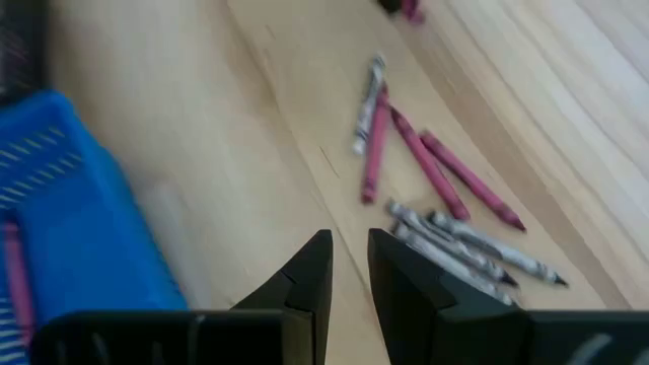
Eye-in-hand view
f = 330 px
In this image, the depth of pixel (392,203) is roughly 216mm.
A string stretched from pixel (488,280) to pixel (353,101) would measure 148mm.
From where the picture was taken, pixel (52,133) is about 194mm away.
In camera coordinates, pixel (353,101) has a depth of 241mm.
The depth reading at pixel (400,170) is 224mm.
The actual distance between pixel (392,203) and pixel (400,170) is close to 24mm.
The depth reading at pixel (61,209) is 219mm.
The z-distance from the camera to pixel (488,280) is 196mm.
